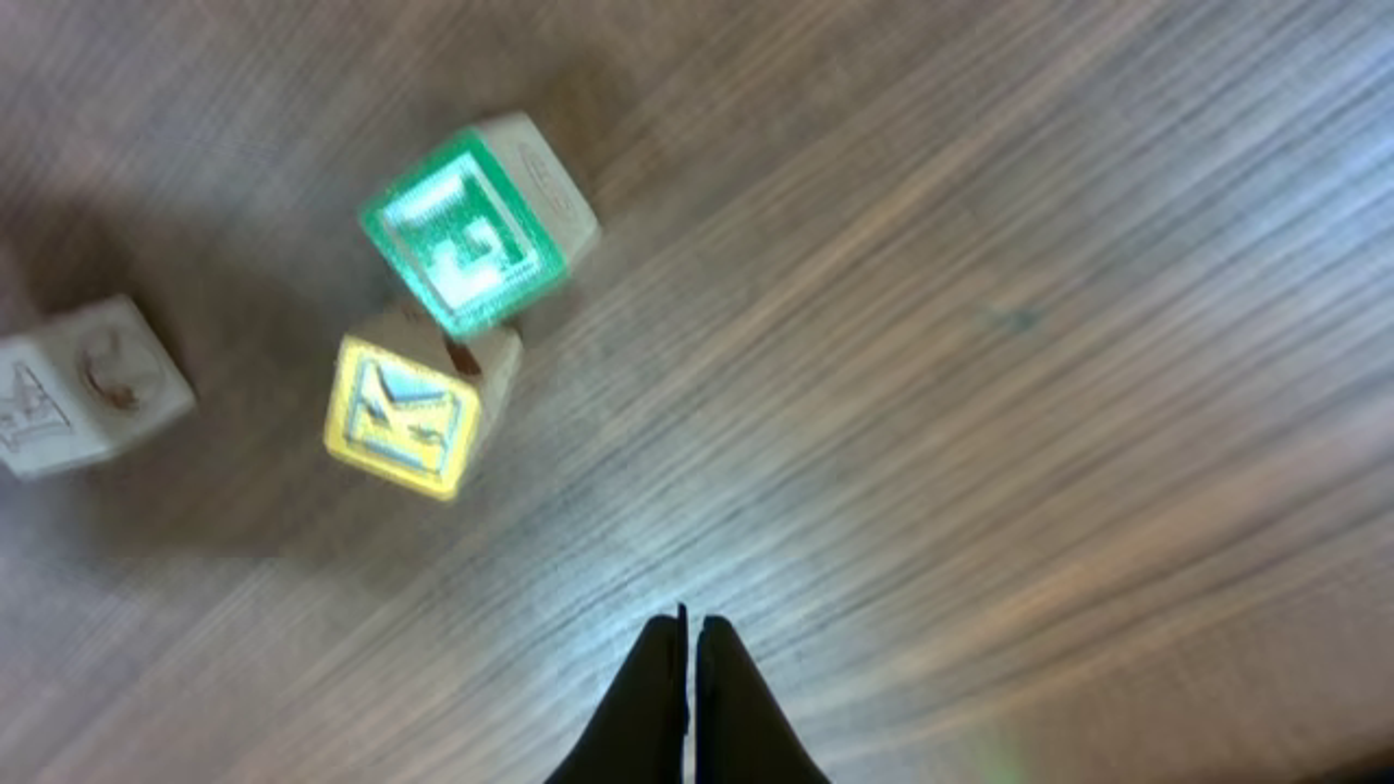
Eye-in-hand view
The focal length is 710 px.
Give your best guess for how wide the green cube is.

39 mm or so.

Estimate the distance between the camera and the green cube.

That's 128 mm.

